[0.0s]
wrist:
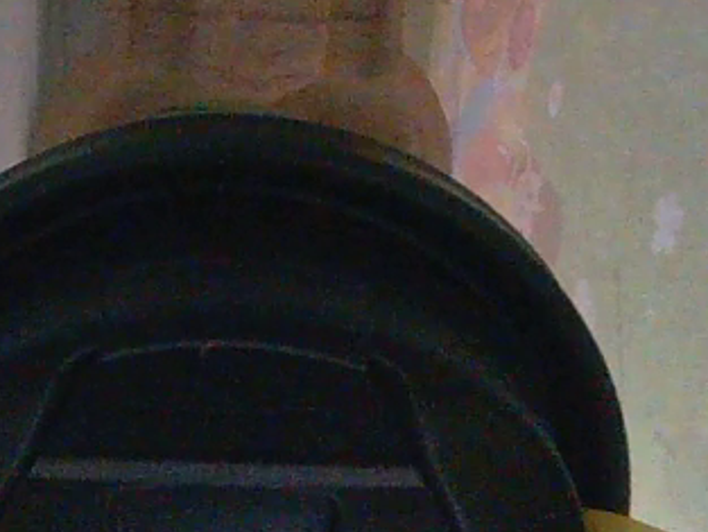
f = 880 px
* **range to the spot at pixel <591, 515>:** 3.7 inches.
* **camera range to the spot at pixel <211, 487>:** 2.9 inches.
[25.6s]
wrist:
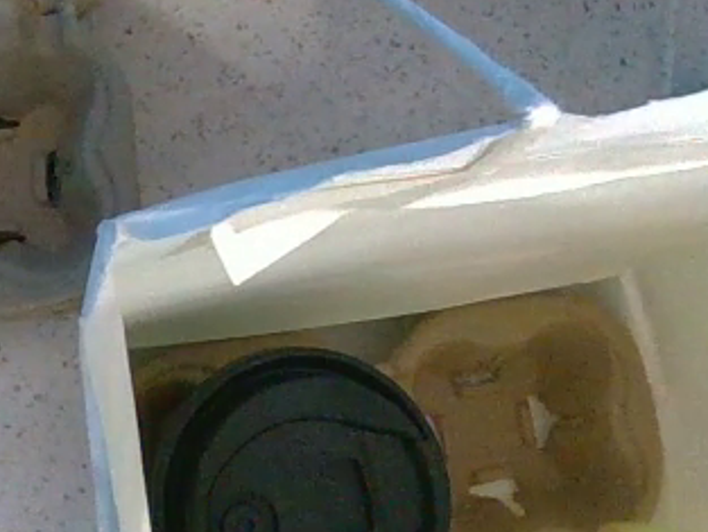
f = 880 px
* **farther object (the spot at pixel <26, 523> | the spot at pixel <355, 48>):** The spot at pixel <355, 48>.
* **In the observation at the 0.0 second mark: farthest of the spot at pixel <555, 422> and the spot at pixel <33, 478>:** The spot at pixel <555, 422>.
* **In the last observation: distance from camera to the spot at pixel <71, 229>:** 12.5 inches.
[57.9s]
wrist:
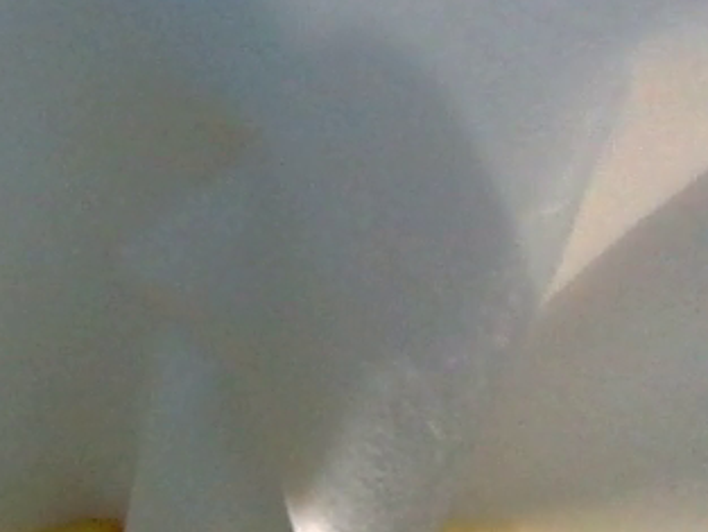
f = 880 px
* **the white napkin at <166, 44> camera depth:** 2.7 inches.
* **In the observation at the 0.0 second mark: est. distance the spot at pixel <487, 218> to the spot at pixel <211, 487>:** 1.4 inches.
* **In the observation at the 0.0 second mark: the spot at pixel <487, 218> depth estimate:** 3.5 inches.
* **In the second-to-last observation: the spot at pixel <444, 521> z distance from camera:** 9.9 inches.
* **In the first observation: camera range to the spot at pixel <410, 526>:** 3.0 inches.
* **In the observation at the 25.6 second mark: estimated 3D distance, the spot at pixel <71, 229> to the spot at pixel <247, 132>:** 4.0 inches.
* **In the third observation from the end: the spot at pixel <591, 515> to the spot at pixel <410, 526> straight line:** 1.1 inches.
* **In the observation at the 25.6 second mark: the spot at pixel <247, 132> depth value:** 15.2 inches.
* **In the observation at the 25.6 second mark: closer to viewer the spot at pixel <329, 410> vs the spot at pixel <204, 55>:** The spot at pixel <329, 410>.
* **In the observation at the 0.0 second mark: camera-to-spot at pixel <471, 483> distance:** 3.0 inches.
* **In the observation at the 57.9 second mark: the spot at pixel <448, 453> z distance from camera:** 3.0 inches.
